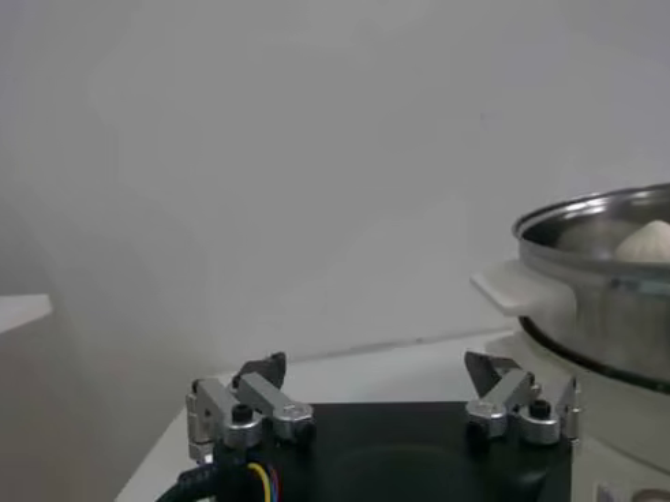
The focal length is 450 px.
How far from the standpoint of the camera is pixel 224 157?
66.2 cm

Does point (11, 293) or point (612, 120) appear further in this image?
point (11, 293)

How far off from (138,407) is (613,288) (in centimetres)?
76.0

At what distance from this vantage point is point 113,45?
2.086ft

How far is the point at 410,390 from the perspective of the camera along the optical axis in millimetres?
567

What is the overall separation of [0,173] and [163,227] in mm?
253

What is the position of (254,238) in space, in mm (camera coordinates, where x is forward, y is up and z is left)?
(688, 19, 121)

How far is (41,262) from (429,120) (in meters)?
0.634

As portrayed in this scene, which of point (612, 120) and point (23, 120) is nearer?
point (612, 120)

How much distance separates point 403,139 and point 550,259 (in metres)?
0.393

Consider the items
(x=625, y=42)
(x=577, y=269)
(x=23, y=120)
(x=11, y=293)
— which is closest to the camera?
(x=577, y=269)

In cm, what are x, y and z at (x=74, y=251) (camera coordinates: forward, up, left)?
(71.1, -0.1, 40.5)

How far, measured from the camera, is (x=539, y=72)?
23.92 inches

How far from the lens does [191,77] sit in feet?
2.096

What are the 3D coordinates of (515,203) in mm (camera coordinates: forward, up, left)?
(651, 69, -267)

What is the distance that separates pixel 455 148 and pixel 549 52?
177 mm

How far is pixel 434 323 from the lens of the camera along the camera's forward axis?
2.302ft

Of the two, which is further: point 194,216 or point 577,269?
point 194,216

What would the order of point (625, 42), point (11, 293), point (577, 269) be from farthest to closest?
1. point (11, 293)
2. point (625, 42)
3. point (577, 269)

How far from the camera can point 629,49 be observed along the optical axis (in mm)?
593

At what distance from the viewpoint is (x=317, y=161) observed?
2.150 ft

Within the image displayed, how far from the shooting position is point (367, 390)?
0.586m

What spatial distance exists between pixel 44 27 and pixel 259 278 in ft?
1.508
